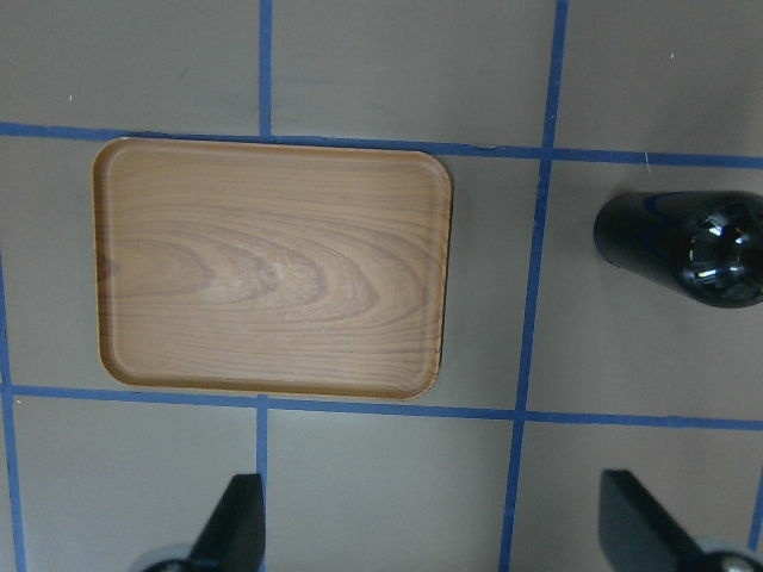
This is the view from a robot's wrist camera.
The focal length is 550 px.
Up or down in the image to point at the bottle? up
Determine if the end effector, advanced 30 cm along its pointing direction, would still be short of the bottle. no
What lateral offset separates the bottle from the gripper's fingertips? Round it. 18 cm right
